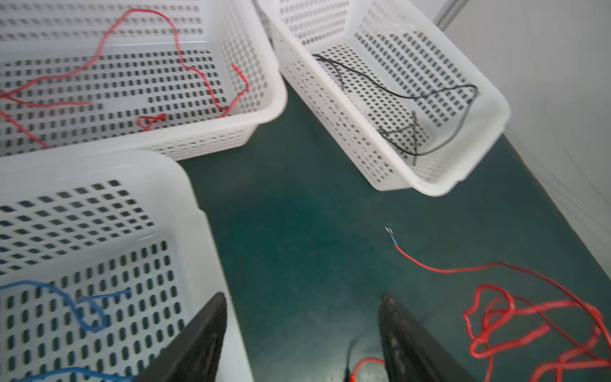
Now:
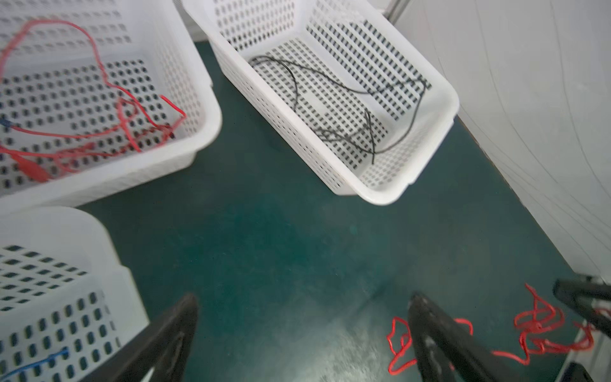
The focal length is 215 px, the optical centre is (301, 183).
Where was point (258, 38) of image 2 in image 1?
[311, 39]
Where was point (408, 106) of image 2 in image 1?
[452, 113]
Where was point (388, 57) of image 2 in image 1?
[435, 64]
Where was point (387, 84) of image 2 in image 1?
[432, 90]
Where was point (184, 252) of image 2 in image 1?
[233, 222]
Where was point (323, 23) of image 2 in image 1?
[372, 30]
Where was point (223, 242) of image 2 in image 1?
[268, 219]
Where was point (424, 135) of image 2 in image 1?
[473, 138]
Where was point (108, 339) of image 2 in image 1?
[164, 288]
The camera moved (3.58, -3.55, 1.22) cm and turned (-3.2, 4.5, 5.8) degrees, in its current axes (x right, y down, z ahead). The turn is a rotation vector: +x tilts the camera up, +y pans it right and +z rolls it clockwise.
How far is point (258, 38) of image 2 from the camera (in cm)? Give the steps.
Same point in image 1: (311, 39)
Lens distortion: small, but non-square pixels can throw off triangulation
Depth ≈ 37.3 cm
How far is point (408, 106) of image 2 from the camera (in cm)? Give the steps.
Same point in image 1: (452, 113)
Lens distortion: small
Corrected for the turn = (452, 113) rotated by (3.2, -4.5, -5.8) degrees = (423, 89)
Disparity in y = 89 − 106 = -17 px
Pixels from centre = 89 − 183 = -94 px
Depth = (focal length × move down − pixels from centre × move ahead) ÷ disparity = (215 × (-3.55) − (-94) × 1.22) ÷ (-17) = (-763.25 − (-114.68)) ÷ (-17) = -648.57 ÷ (-17) = 38.2 cm
